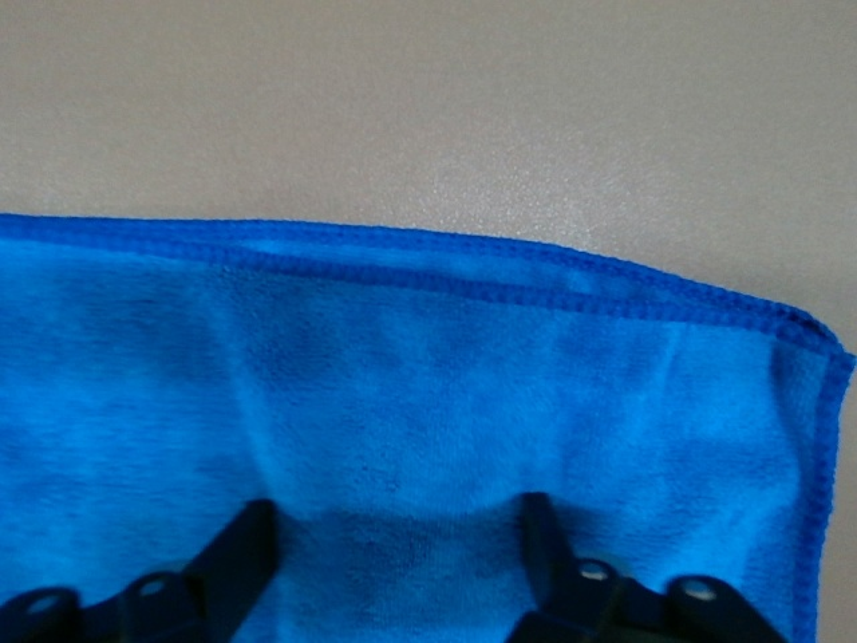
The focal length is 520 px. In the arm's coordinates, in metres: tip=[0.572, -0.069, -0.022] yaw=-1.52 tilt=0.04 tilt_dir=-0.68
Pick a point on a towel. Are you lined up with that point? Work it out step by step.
Towel: pixel (401, 375)
Going straight down, the gripper lands at: (397, 512)
Gap right in the picture ≈ 0.002 m
Gap up in the picture ≈ 0.048 m
Picture right, in the arm's axes = (cos(yaw), sin(yaw)) = (cos(-1.52), sin(-1.52)) = (0.051, -0.999)
Picture up, in the arm's axes = (-sin(yaw), cos(yaw)) = (0.999, 0.051)
Move = gap right * picture right + gap up * picture up = 0.002 * (0.051, -0.999) + 0.048 * (0.999, 0.051) = (0.048, 0.000) m
Goal = tip + move = (0.572, -0.069) + (0.048, 0.000) = (0.620, -0.069) m
Length of the move = sqrt(0.048^2 + 0.000^2) = 0.048 m
Lined up (within 0.02 m)? 0.048 >= 0.02, so no
